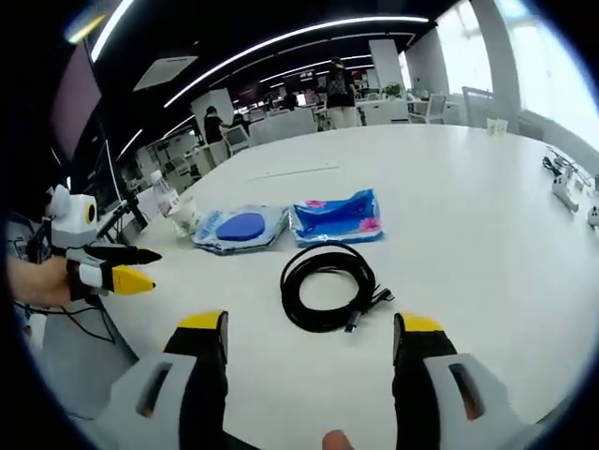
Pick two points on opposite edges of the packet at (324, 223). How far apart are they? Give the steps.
Physical span ≈ 13.5 cm
Edges: (291, 230), (379, 213)
Apparent span = √((379 − 291)² + (230 − 213)²) = 90 px
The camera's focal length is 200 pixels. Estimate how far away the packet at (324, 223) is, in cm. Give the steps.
Distance from the camera = focal length × physical span / apparent span = 200 × 13.5 / 90 = 30.0 cm
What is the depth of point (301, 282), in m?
0.235
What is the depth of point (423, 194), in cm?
32.0
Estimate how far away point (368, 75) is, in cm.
396.6
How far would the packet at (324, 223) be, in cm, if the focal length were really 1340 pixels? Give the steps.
Distance from the camera = focal length × physical span / apparent span = 1340 × 13.5 / 90 = 201.0 cm
